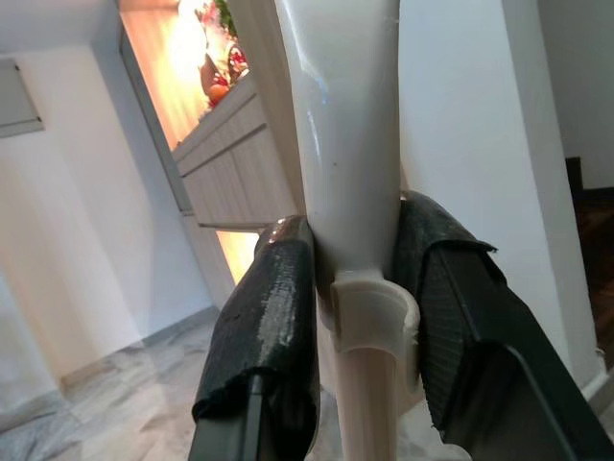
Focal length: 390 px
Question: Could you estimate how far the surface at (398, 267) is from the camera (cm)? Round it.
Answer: 8cm from the camera.

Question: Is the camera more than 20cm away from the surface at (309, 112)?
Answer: No.

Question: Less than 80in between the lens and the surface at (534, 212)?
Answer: Yes.

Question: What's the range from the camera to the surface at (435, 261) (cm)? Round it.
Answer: Roughly 7cm.

